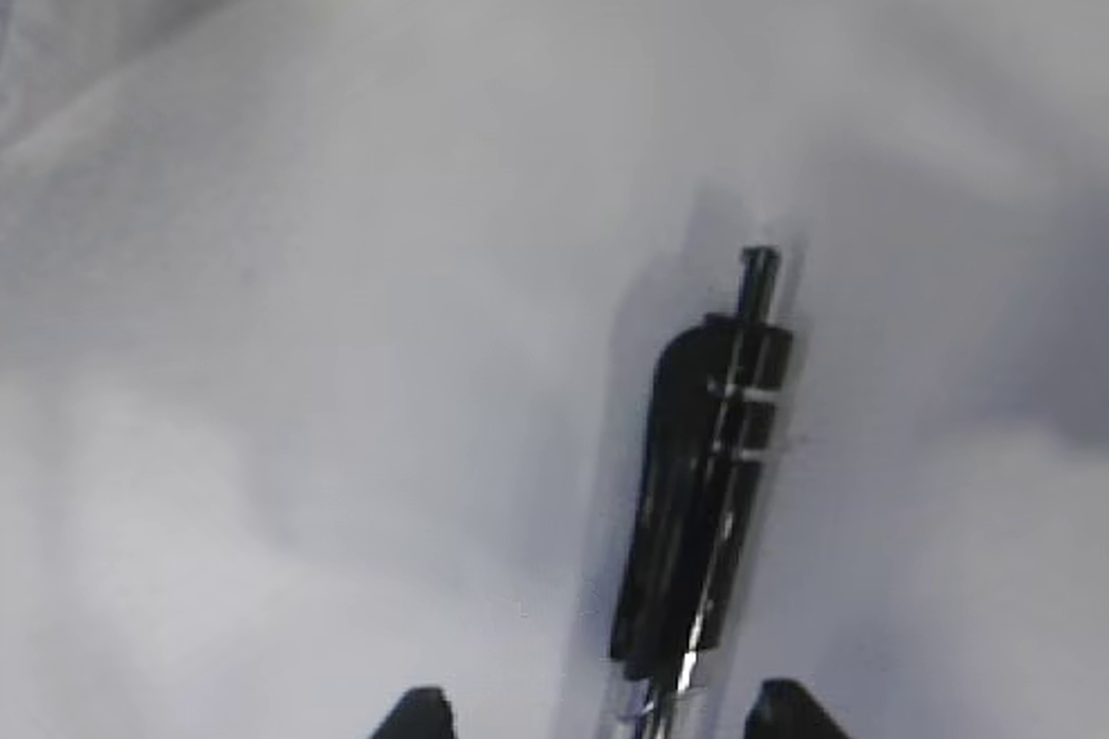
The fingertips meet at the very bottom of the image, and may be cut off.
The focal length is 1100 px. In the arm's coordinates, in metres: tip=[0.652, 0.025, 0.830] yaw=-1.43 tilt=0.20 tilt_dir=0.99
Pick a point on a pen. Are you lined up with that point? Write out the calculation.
Pen: at (721, 376)
Going straight down, the gripper lands at: (616, 627)
Gap right in the picture ≈ 0.013 m
Gap up in the picture ≈ 0.034 m
Picture right, in the arm's axes = (cos(yaw), sin(yaw)) = (cos(-1.43), sin(-1.43)) = (0.140, -0.990)
Picture up, in the arm's axes = (-sin(yaw), cos(yaw)) = (0.990, 0.140)
Move = gap right × picture right + gap up × picture up = 0.013 × (0.140, -0.990) + 0.034 × (0.990, 0.140) = (0.035, -0.008) m
Goal = tip + move = (0.652, 0.025) + (0.035, -0.008) = (0.687, 0.017) m
Distance to move = √(0.035² + (-0.008)²) = 0.036 m
Lined up (within 0.02 m)? 0.036 ≥ 0.02, so no
